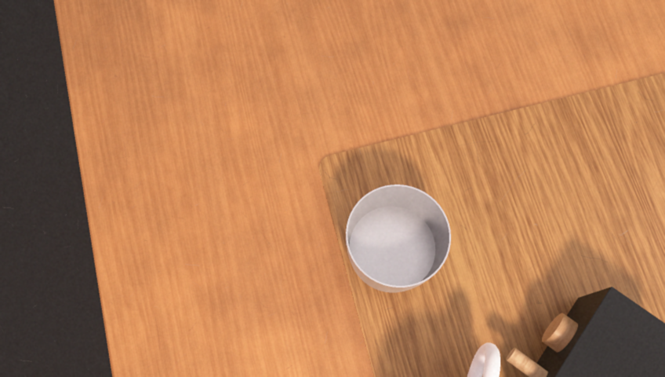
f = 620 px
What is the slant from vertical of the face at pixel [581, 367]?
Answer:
90 degrees.
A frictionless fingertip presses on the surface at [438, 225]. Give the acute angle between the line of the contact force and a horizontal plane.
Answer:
3 degrees.
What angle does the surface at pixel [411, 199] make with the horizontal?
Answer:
86 degrees.
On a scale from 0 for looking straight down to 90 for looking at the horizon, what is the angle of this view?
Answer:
17 degrees.
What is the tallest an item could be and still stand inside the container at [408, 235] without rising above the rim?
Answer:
0.05 meters.
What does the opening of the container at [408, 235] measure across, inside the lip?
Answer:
0.07 meters.
